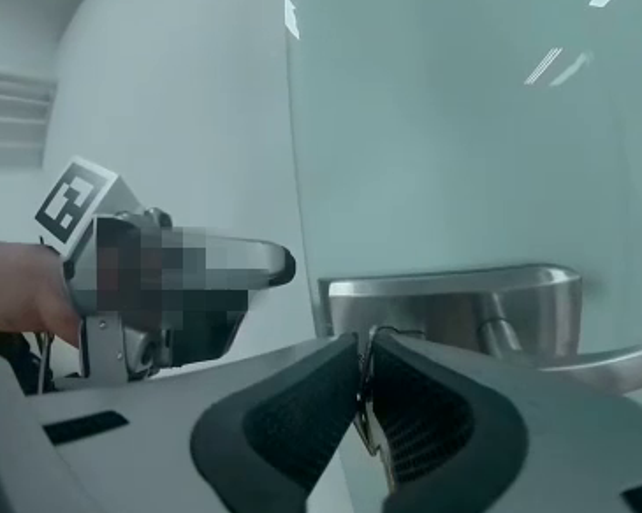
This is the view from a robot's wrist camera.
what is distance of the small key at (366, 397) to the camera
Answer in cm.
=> Somewhere near 11.4 centimetres.
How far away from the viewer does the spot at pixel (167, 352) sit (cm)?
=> The camera is 17.6 centimetres from the spot at pixel (167, 352).
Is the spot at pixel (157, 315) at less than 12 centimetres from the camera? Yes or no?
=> no
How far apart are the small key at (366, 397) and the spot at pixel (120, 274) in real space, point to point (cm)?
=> It comes to 15.0 centimetres.
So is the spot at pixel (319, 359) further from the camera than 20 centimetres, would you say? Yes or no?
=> no
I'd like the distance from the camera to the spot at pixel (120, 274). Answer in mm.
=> Looks like 146 millimetres.
